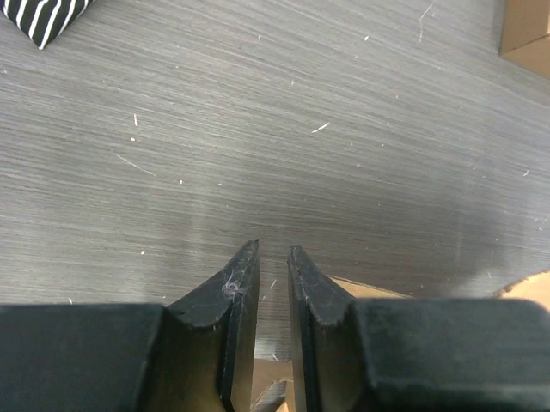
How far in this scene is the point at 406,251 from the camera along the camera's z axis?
40.9 cm

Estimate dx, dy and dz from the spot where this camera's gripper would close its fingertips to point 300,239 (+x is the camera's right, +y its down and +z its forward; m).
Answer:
(0.029, 0.016, 0.208)

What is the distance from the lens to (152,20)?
0.30 meters

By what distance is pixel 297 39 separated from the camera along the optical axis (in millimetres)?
353

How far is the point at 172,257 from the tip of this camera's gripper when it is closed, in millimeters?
189

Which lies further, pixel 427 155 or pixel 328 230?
pixel 427 155

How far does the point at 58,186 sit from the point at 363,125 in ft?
1.02

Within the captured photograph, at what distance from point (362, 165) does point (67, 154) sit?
29.3 centimetres

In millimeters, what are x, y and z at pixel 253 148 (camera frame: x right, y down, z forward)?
(-22, -60, 338)

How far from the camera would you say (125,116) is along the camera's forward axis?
0.29m

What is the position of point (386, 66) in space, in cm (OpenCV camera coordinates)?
(13.1, -16.7, 39.5)

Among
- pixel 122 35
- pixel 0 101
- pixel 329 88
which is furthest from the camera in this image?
pixel 329 88

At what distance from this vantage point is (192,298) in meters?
0.09

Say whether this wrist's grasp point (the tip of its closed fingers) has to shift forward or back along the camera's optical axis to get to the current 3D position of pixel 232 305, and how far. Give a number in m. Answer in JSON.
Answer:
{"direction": "back", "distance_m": 0.069}

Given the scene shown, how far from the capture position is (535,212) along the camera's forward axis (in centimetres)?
49.6

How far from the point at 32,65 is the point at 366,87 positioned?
324 mm

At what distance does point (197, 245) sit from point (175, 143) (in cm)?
9.7

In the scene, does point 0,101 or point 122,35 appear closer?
point 0,101

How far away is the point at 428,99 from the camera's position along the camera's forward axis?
1.372ft

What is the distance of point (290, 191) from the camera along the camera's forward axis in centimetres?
35.3

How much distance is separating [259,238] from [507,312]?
309 millimetres

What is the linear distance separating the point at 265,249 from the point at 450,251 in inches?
10.04

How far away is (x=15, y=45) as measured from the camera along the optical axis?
266 millimetres

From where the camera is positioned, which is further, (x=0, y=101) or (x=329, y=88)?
(x=329, y=88)

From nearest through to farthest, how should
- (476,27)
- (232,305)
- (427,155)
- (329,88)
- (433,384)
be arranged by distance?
(433,384)
(232,305)
(329,88)
(427,155)
(476,27)

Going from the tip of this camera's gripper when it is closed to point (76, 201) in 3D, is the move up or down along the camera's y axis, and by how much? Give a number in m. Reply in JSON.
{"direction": "up", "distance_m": 0.022}

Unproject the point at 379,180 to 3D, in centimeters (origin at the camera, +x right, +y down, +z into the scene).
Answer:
(12.1, -3.2, 39.3)
